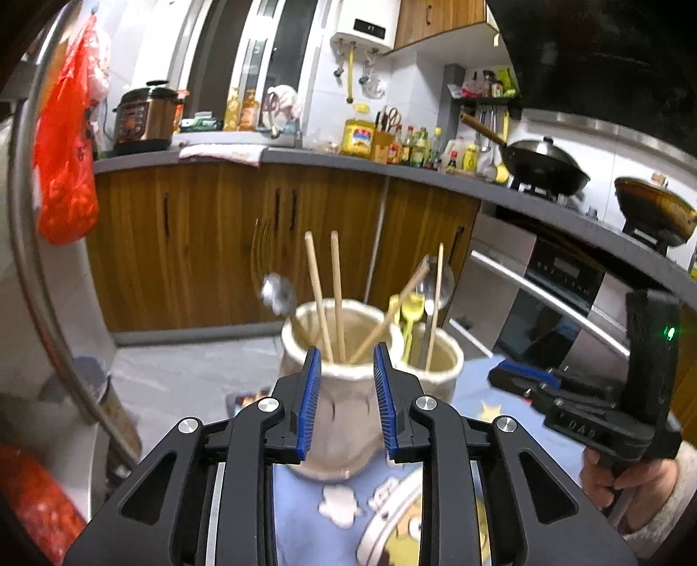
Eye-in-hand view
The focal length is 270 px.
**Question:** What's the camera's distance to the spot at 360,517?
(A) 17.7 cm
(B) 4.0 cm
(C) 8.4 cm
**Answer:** A

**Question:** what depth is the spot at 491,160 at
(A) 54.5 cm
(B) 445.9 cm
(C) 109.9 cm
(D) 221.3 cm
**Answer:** C

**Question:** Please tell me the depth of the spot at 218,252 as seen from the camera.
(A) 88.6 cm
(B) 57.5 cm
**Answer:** A

